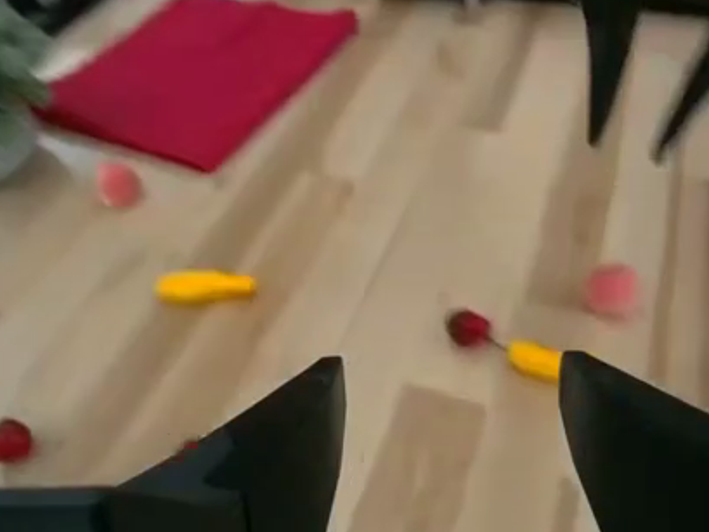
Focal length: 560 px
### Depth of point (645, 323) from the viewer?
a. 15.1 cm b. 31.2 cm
b. 31.2 cm

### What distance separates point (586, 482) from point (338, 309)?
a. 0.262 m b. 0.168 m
a. 0.262 m

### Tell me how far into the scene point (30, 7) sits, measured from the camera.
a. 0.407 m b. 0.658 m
b. 0.658 m

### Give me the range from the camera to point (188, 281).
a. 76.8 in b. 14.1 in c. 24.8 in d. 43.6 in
b. 14.1 in

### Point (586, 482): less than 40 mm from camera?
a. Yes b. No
b. No

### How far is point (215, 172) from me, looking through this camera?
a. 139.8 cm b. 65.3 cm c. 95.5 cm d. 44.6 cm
d. 44.6 cm

